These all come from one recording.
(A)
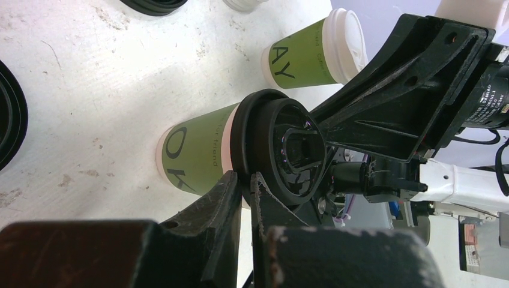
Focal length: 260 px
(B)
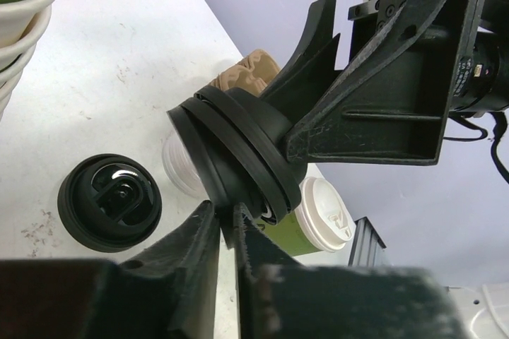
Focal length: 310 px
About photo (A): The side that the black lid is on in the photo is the left.
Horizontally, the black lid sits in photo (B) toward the left.
